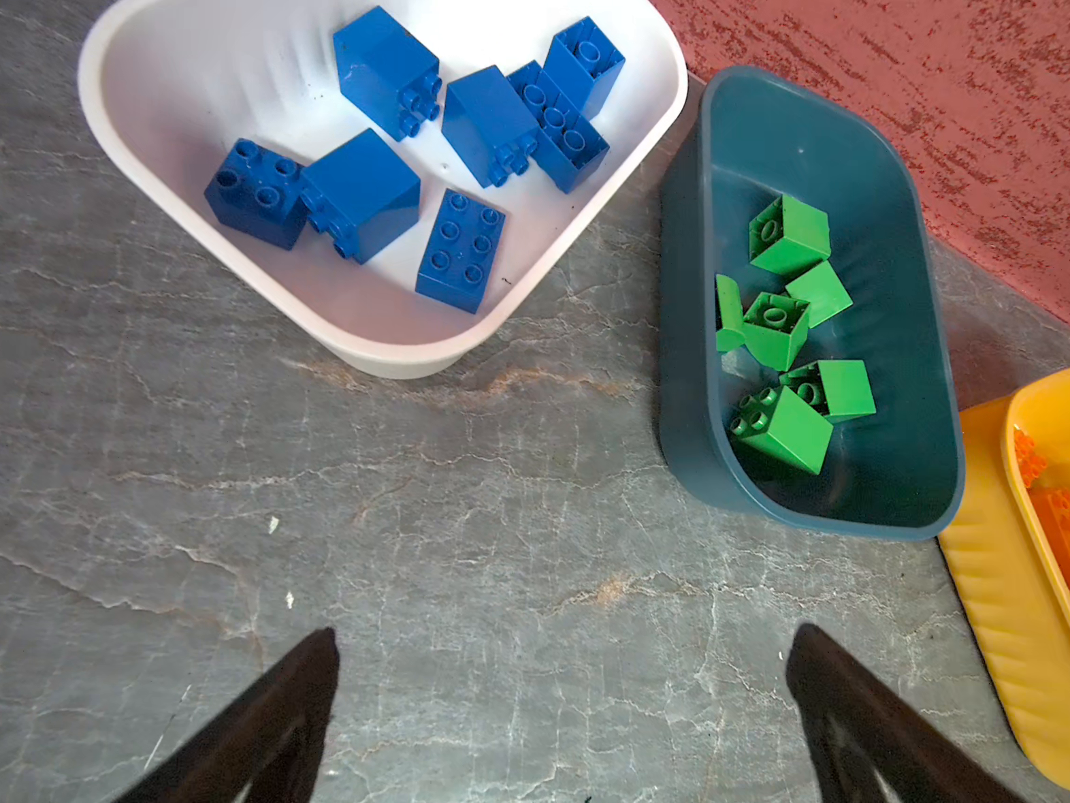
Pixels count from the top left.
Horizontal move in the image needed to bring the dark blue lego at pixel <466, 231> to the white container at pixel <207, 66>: left.
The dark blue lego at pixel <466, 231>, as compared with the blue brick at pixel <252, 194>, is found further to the right in the image.
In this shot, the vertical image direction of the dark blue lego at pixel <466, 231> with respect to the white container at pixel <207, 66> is down.
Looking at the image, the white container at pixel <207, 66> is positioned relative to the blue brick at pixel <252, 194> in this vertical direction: up.
